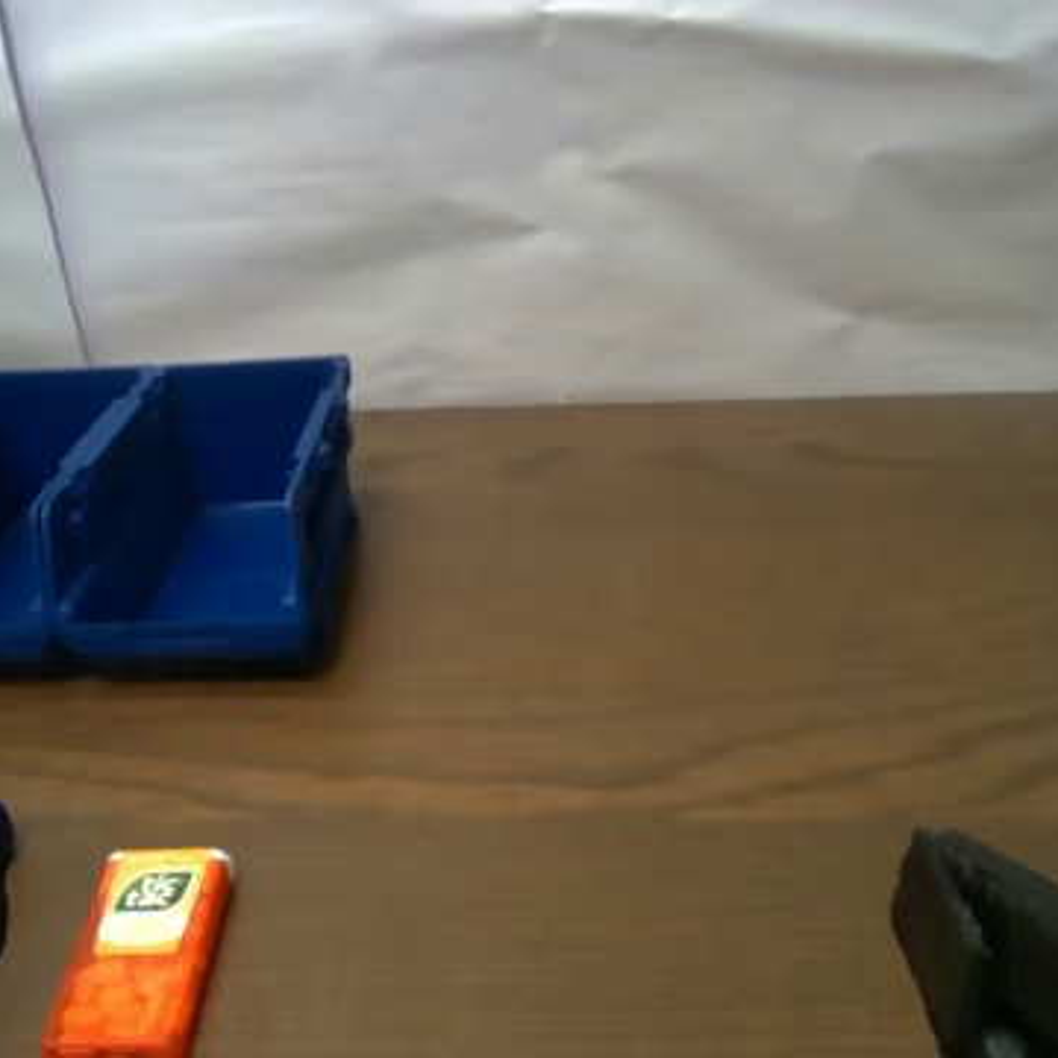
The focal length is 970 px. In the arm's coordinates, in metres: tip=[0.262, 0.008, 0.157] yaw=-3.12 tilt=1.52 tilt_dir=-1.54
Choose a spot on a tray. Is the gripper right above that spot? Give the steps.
Tray: at (201, 530)
Going straight down, the gripper lands: below the picture
Gap right in the picture: about -0.145 m
Gap up in the picture: about 0.334 m
Picture right, in the arm's axes = (cos(yaw), sin(yaw)) = (cos(-3.12), sin(-3.12)) = (-1.000, -0.022)
Picture up, in the arm's axes = (-sin(yaw), cos(yaw)) = (0.022, -1.000)
Move = gap right * picture right + gap up * picture up = -0.145 * (-1.000, -0.022) + 0.334 * (0.022, -1.000) = (0.152, -0.331) m
New position = tip + move = (0.262, 0.008) + (0.152, -0.331) = (0.414, -0.323) m
Length of the move = sqrt(0.152^2 + (-0.331)^2) = 0.364 m
Lined up (within 0.02 m)? 0.364 >= 0.02, so no
